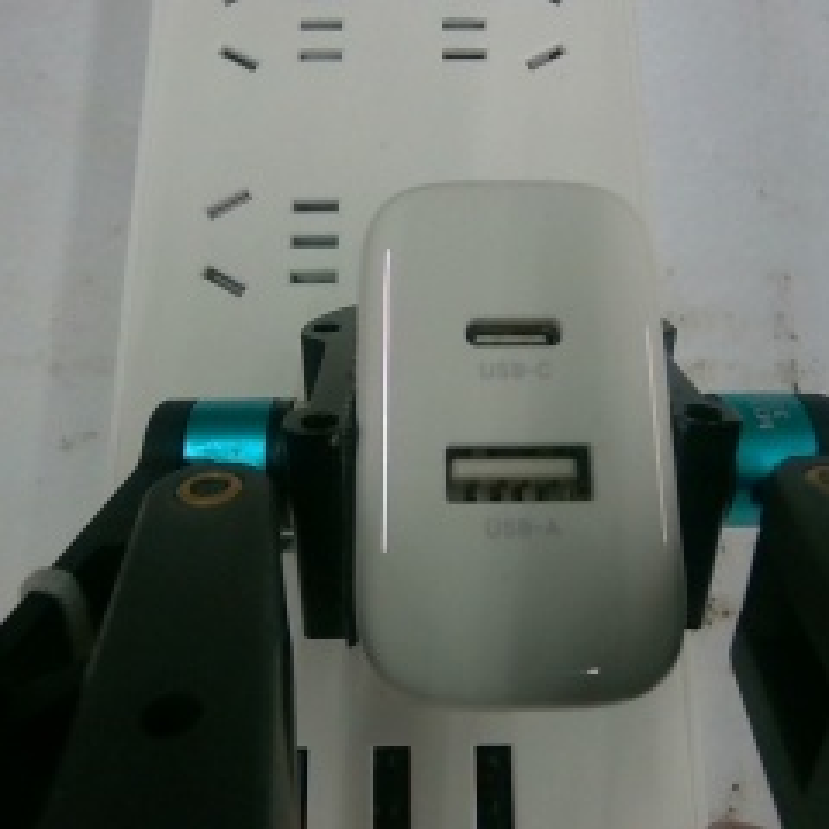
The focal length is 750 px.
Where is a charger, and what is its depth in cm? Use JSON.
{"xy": [519, 578], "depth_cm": 7.7}
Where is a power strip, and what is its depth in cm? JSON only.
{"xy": [336, 101], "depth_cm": 12.9}
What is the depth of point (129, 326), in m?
0.12
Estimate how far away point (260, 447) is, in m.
0.09
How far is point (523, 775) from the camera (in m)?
0.10
